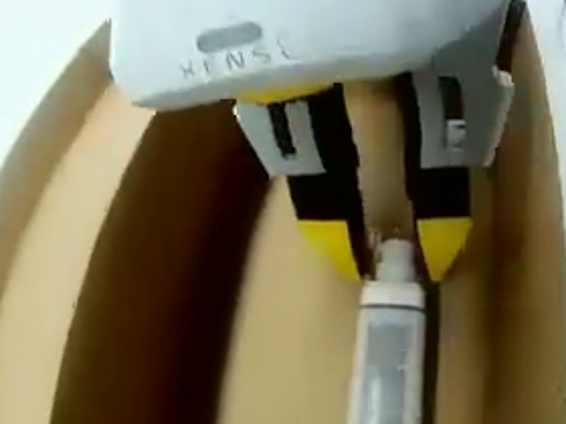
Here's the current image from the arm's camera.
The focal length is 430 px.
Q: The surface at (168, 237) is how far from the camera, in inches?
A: 7.2 inches
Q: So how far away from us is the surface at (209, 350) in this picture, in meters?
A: 0.201 meters
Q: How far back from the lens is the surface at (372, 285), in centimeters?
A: 17.4 centimeters
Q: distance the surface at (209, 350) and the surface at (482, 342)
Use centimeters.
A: 13.3 centimeters
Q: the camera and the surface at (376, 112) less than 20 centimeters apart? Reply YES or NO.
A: NO
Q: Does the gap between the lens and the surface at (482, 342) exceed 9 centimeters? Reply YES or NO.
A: YES
